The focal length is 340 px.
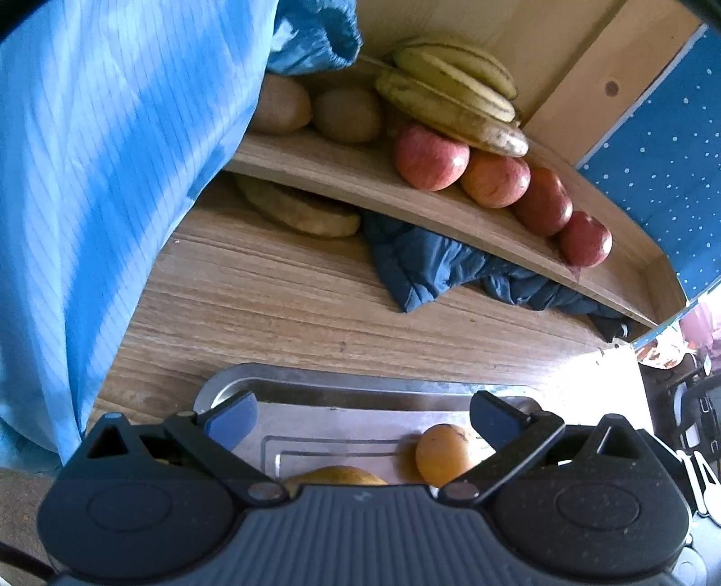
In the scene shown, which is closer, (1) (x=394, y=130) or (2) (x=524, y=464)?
(2) (x=524, y=464)

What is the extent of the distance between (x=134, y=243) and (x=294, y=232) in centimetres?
15.7

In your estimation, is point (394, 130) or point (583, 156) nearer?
point (394, 130)

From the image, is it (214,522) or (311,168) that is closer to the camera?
(214,522)

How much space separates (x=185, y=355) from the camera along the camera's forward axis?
197 millimetres

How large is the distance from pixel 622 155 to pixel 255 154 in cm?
40.4

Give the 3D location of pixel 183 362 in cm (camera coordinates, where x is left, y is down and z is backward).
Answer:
(11.8, 3.2, -19.4)

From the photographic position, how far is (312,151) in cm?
23.9

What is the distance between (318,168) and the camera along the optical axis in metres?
0.233

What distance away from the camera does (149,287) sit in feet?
0.677

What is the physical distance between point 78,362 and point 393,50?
32.3cm

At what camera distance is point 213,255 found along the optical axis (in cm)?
24.0

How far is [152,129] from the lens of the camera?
0.129 m

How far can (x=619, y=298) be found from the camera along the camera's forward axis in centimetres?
35.7

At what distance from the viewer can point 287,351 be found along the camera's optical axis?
9.02 inches

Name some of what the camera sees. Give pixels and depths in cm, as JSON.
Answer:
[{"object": "tan fruit", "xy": [444, 453], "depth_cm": 20.2}, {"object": "tray", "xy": [361, 388], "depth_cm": 22.0}, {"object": "light blue sleeve", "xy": [90, 180], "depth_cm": 11.7}, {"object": "pear", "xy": [336, 476], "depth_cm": 16.4}]

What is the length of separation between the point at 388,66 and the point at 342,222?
14.7 centimetres

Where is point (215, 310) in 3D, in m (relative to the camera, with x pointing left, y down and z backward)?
(0.105, -0.001, -0.221)
